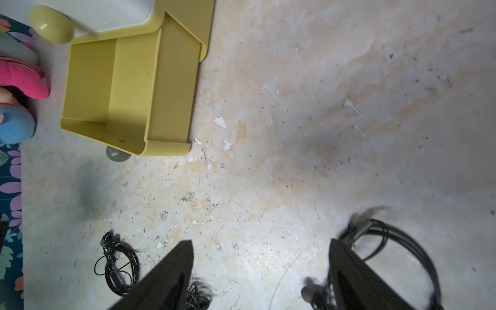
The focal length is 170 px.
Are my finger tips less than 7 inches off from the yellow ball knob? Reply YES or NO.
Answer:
NO
